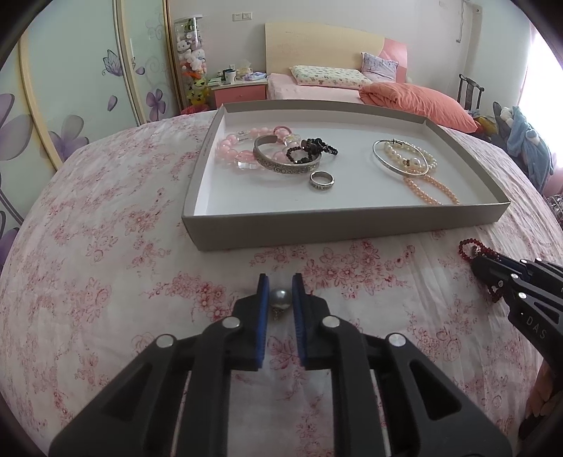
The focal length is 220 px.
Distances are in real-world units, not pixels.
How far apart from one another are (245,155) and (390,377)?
0.202m

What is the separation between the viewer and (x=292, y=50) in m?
1.444

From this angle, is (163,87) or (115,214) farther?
(163,87)

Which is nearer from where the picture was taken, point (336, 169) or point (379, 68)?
point (336, 169)

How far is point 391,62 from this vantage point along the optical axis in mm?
1456

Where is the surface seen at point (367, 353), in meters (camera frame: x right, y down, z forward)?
(0.032, 0.046, 0.066)

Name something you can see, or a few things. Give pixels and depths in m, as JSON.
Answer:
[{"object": "small round grey pearl earring", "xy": [280, 297], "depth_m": 0.116}, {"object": "pink-flowered bedspread", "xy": [106, 246], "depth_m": 0.142}]

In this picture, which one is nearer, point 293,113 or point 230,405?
point 230,405

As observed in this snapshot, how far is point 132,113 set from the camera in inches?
38.70

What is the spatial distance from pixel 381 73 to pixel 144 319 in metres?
2.341

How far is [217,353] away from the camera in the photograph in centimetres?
6.0

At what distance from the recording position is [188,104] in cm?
163.4

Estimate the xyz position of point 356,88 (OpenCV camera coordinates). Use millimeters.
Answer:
(618, -1143, 1399)

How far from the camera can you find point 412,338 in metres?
0.103

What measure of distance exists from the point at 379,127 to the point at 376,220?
218mm

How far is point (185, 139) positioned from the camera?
0.825ft

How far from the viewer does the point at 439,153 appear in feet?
0.804

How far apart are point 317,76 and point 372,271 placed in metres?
1.741
